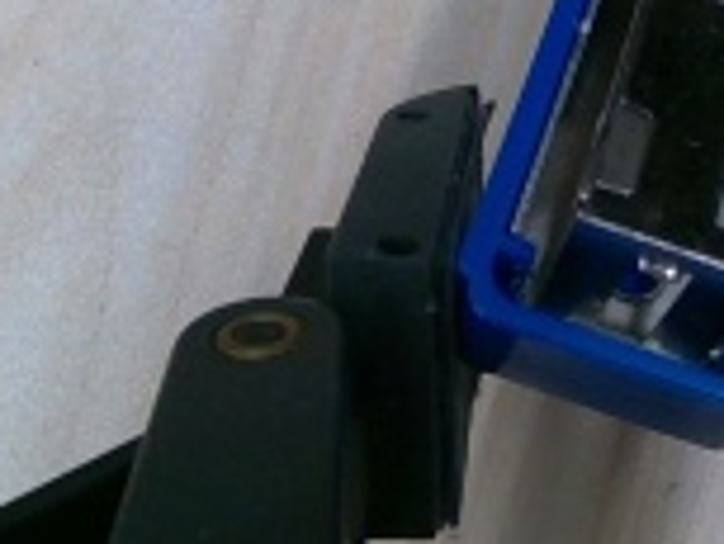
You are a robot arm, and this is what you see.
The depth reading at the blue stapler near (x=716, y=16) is 77 millimeters.
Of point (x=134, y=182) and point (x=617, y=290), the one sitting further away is point (x=134, y=182).
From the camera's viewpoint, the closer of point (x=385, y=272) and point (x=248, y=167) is point (x=385, y=272).
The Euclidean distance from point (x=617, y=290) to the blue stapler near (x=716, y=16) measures 24 millimeters.
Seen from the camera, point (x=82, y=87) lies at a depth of 142 millimeters.
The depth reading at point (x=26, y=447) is 137 millimeters.
